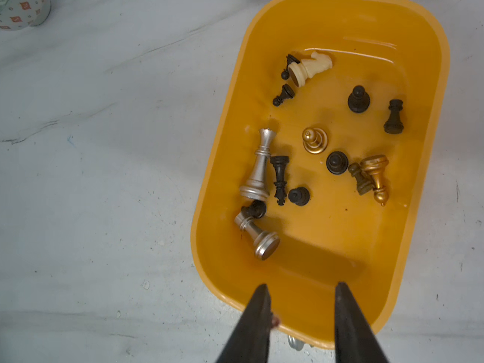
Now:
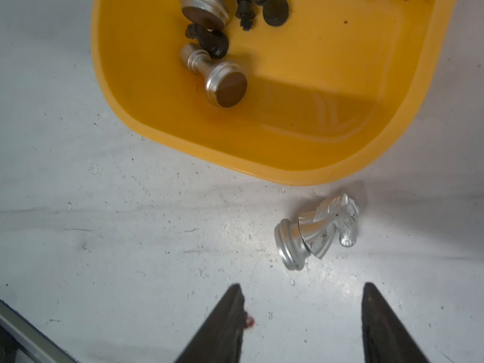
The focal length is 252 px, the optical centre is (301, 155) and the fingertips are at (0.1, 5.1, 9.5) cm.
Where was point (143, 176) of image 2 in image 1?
[190, 295]
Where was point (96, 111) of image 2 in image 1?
[153, 238]
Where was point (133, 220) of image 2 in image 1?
[177, 331]
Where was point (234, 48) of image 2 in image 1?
[270, 212]
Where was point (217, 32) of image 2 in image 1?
[260, 204]
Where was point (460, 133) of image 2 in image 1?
[418, 291]
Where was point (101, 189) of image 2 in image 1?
[150, 302]
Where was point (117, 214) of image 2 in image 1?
[163, 325]
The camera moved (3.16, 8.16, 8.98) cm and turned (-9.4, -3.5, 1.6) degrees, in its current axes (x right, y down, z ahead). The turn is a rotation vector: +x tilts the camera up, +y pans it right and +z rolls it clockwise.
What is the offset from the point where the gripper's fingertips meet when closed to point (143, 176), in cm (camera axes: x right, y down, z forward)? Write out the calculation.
In image 1: (190, 295)
Lens distortion: small
With the camera's turn undone = (190, 295) rotated by (9.4, 3.5, -1.6) degrees = (218, 245)
Disparity in x = 218 - 143 = 75 px
Pixels from centre = 218 - 301 = -83 px
Depth = (focal length × move right - pixels from centre × move ahead) / disparity = (252 × 3.16 - (-83) × 8.98) / 75 = (796.32 - (-745.34)) / 75 = 1541.66 / 75 = 20.6 cm
Right of the camera = (x - centre x) × depth / focal length = (143 - 301) × 20.6 / 252 = -12.9 cm
Down from the camera = (y - centre y) × depth / focal length = (176 - 155) × 20.6 / 252 = 1.7 cm
Offset = (right, down, depth) - fingertips = (-12.9, 1.7, 20.6) - (0.1, 5.1, 9.5) = (-13.0, -3.4, 11.1) cm
Between the fingers? no
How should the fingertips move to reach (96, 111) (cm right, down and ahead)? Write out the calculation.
In image 1: (153, 238)
Lens distortion: small, but non-square pixels can throw off triangulation
Estimated depth ≈ 22.4 cm
Right of the camera ≈ -18.3 cm
Down from the camera ≈ -3.7 cm
Offset = (right, down, depth) - fingertips = (-18.3, -3.7, 22.4) - (0.1, 5.1, 9.5) = (-18.4, -8.8, 12.9) cm
Between the fingers? no
